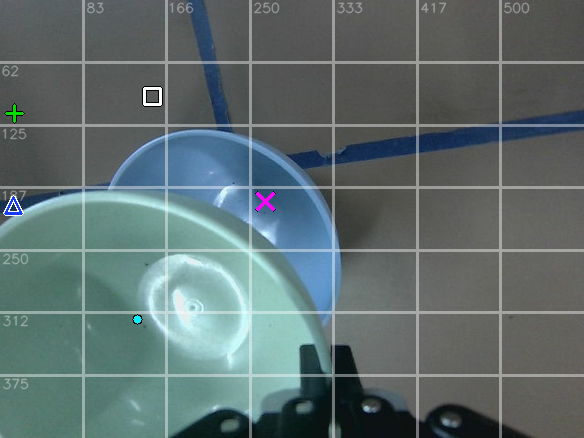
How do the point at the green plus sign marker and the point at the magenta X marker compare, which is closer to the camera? point at the magenta X marker
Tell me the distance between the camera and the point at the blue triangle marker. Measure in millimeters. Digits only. 325
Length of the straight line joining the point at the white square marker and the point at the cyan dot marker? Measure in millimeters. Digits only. 140
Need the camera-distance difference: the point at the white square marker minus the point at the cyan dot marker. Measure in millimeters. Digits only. 64
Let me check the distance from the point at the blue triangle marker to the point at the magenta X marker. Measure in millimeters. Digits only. 211
